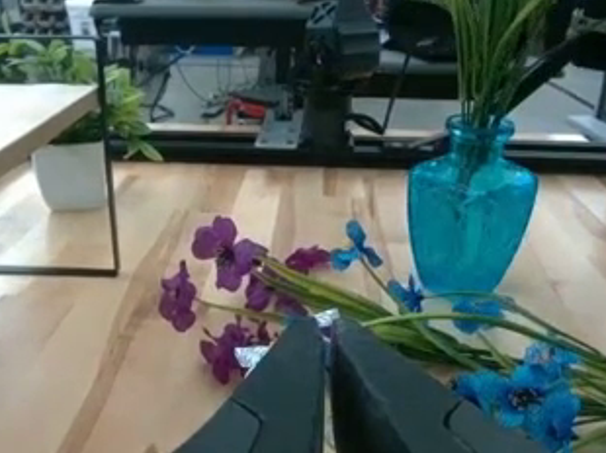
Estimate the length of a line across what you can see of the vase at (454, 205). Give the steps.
True size ≈ 8.7 cm
Opposite edges: (409, 205), (532, 205)
Size in the image = 532 − 409 = 123 px
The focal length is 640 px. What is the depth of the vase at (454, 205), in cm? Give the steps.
Distance = focal length × true size / size in the image = 640 × 8.7 / 123 = 45.3 cm
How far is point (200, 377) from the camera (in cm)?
41.2
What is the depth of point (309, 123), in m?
0.788
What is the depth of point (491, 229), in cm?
44.8
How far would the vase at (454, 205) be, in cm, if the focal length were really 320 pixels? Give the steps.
Distance = focal length × true size / size in the image = 320 × 8.7 / 123 = 22.6 cm
